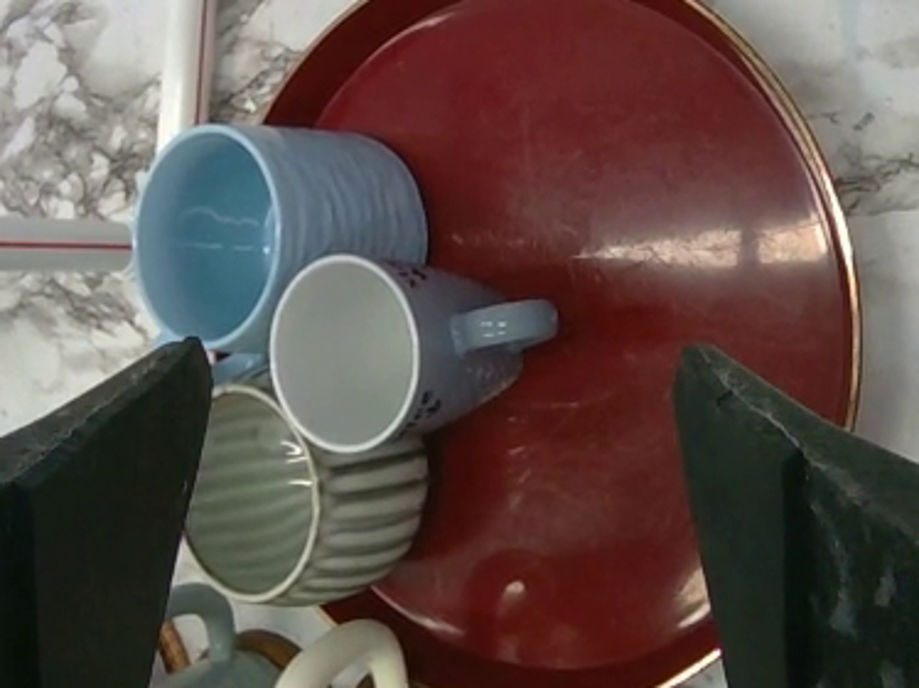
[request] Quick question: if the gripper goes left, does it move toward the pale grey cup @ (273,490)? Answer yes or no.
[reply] Yes.
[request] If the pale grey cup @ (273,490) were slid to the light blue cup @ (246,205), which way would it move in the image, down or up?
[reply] Up.
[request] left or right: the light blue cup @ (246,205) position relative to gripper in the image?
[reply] Left.
